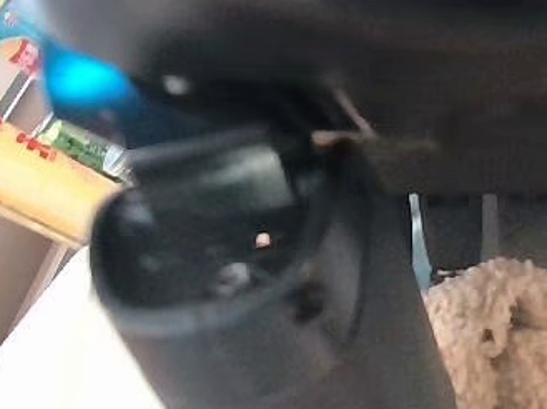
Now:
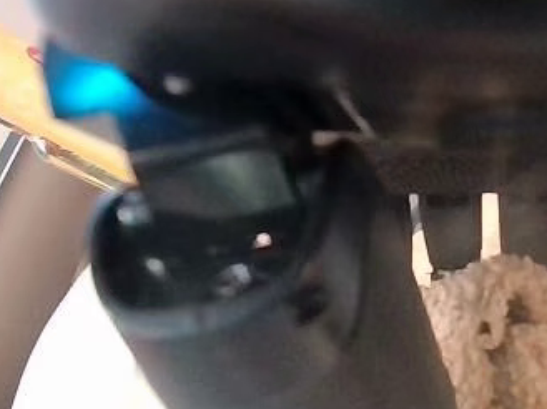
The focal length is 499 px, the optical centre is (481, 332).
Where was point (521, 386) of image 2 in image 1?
moved
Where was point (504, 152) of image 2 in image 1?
on the gripper
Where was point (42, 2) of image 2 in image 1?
on the gripper
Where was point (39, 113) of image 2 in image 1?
out of view
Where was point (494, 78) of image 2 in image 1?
on the gripper
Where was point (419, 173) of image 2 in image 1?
on the gripper
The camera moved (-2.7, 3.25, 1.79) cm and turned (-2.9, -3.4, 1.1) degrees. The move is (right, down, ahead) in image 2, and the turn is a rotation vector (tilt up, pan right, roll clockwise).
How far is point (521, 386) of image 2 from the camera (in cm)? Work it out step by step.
In image 1: it moved, so can't triangulate
Depth ≈ 8.5 cm
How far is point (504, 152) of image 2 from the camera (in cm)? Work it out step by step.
In image 1: it moves with the camera, so can't triangulate
Depth ≈ 6.3 cm
